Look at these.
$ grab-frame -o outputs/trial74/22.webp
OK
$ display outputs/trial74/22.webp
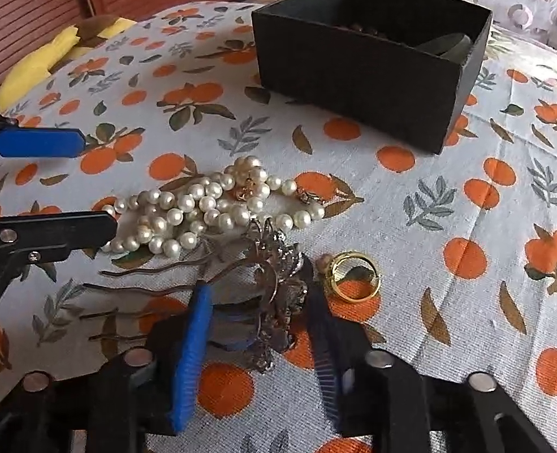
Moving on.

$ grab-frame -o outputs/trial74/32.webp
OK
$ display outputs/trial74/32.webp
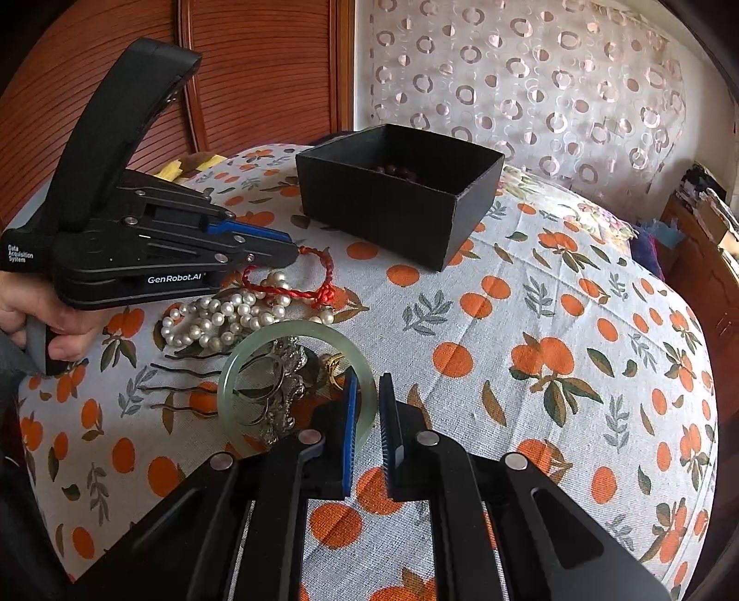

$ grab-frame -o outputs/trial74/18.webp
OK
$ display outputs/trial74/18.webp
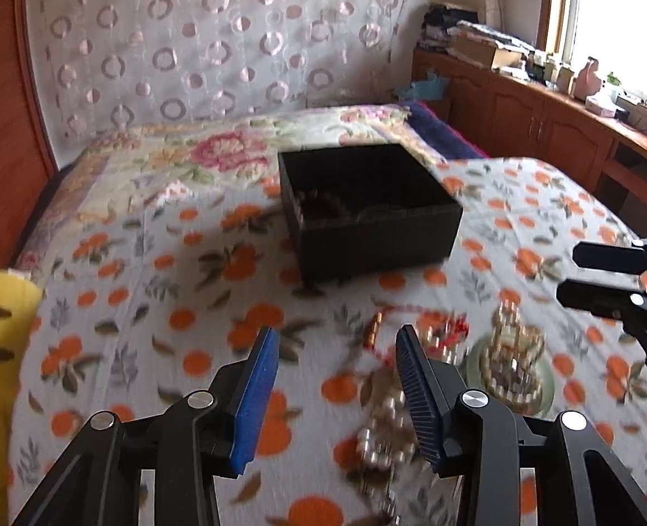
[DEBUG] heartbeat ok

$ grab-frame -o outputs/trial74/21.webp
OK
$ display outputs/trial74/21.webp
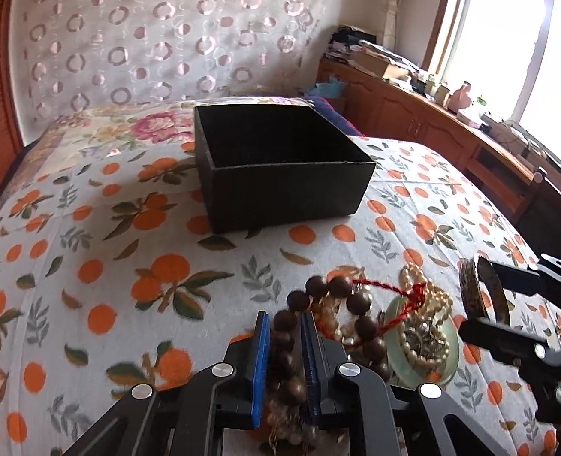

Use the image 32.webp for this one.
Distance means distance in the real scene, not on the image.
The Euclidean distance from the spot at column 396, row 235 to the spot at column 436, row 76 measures 2.066 m.
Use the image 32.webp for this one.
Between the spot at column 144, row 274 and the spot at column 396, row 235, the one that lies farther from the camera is the spot at column 396, row 235.
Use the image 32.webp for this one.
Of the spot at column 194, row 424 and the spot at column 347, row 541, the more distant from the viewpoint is the spot at column 194, row 424.
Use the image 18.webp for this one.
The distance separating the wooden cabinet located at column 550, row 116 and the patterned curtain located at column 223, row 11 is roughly 1.795 m.
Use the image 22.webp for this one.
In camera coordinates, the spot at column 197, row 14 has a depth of 0.346 m.
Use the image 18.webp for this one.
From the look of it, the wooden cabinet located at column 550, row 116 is 1.166 m from the camera.
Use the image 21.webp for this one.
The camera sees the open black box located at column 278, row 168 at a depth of 0.166 m.
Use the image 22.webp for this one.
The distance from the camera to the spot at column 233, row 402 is 0.111 m.
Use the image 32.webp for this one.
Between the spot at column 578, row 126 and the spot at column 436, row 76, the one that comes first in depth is the spot at column 578, row 126.
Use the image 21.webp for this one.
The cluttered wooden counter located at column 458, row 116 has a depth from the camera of 1.125 m.
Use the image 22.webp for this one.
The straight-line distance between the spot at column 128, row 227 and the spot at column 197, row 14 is 0.312 m.
